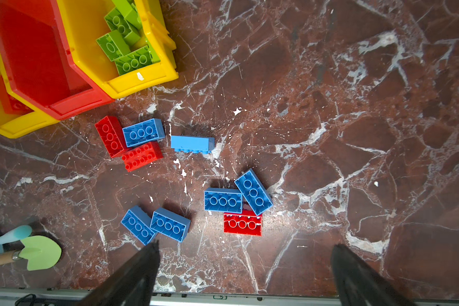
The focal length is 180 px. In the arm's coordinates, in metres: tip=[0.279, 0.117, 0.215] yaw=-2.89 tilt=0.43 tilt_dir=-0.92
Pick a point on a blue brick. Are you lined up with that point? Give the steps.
Blue brick: pixel (135, 221)
Spot straight below the gripper: (262, 173)
Offset right in the image ≈ -0.228 m
Offset up in the image ≈ -0.085 m
Image right, in the arm's axes = (cos(yaw), sin(yaw)) = (cos(-2.89), sin(-2.89)) = (-0.969, -0.249)
Image up, in the arm's axes = (-sin(yaw), cos(yaw)) = (0.249, -0.969)
Move = offset right × image right + offset up × image up = -0.228 × (-0.969, -0.249) + (-0.085) × (0.249, -0.969) = (0.200, 0.139) m
New position = tip + move = (0.279, 0.117) + (0.200, 0.139) = (0.479, 0.256) m
Length of the move = √(0.200² + 0.139²) = 0.244 m
Lined up (within 0.02 m)? 0.244 ≥ 0.02, so no
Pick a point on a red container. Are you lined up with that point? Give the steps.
Red container: pixel (47, 80)
Spot straight below the gripper: (262, 173)
Offset right in the image ≈ -0.374 m
Offset up in the image ≈ 0.152 m
Image right, in the arm's axes = (cos(yaw), sin(yaw)) = (cos(-2.89), sin(-2.89)) = (-0.969, -0.249)
Image up, in the arm's axes = (-sin(yaw), cos(yaw)) = (0.249, -0.969)
Move = offset right × image right + offset up × image up = -0.374 × (-0.969, -0.249) + 0.152 × (0.249, -0.969) = (0.400, -0.054) m
New position = tip + move = (0.279, 0.117) + (0.400, -0.054) = (0.679, 0.063) m
Length of the move = √(0.400² + (-0.054)²) = 0.404 m
Lined up (within 0.02 m)? 0.404 ≥ 0.02, so no
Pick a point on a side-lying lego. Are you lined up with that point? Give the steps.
Side-lying lego: pixel (222, 199)
Spot straight below the gripper: (262, 173)
Offset right in the image ≈ -0.065 m
Offset up in the image ≈ -0.039 m
Image right, in the arm's axes = (cos(yaw), sin(yaw)) = (cos(-2.89), sin(-2.89)) = (-0.969, -0.249)
Image up, in the arm's axes = (-sin(yaw), cos(yaw)) = (0.249, -0.969)
Move = offset right × image right + offset up × image up = -0.065 × (-0.969, -0.249) + (-0.039) × (0.249, -0.969) = (0.053, 0.054) m
New position = tip + move = (0.279, 0.117) + (0.053, 0.054) = (0.332, 0.171) m
Length of the move = √(0.053² + 0.054²) = 0.076 m
Lined up (within 0.02 m)? 0.076 ≥ 0.02, so no
